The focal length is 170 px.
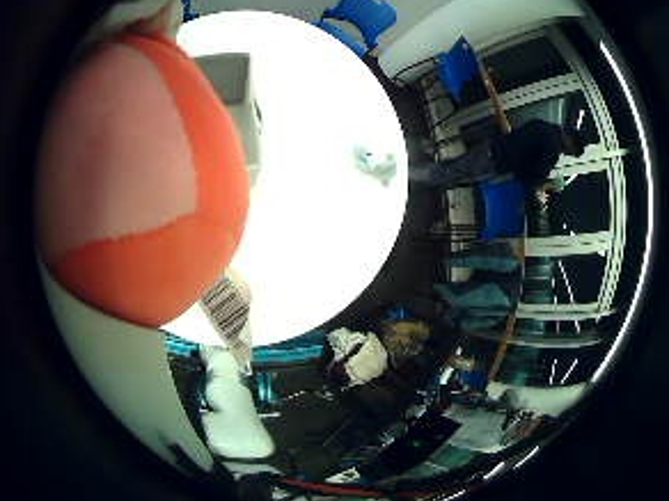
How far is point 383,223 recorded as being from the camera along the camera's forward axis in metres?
0.54

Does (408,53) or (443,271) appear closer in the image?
(408,53)

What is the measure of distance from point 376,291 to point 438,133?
248.7cm

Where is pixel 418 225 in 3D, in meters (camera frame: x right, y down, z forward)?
(0.930, -0.246, 1.762)

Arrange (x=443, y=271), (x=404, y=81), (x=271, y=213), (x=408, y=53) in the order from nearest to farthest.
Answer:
1. (x=271, y=213)
2. (x=408, y=53)
3. (x=404, y=81)
4. (x=443, y=271)

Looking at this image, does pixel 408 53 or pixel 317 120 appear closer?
pixel 317 120

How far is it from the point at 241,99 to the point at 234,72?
92 mm

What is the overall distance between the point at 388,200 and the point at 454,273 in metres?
2.28

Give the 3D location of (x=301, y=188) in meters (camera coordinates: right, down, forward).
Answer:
(-0.084, -0.150, 0.399)

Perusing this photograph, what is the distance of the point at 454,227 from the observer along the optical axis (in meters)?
1.98

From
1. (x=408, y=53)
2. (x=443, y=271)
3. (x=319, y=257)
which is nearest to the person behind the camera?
(x=319, y=257)

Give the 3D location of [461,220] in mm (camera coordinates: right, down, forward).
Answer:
(1835, -330, 2066)

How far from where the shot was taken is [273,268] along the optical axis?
395 mm

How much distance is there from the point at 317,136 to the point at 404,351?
1.62 m

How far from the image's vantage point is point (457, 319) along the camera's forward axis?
123.7 cm

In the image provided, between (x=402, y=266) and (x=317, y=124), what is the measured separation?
157.2cm

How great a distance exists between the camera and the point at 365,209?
497 millimetres

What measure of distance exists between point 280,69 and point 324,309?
0.70m

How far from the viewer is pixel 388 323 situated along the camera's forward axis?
121.1cm

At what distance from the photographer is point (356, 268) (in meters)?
0.50

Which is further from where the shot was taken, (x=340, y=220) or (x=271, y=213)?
(x=340, y=220)

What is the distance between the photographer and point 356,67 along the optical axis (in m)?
0.40

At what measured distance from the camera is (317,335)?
0.55m
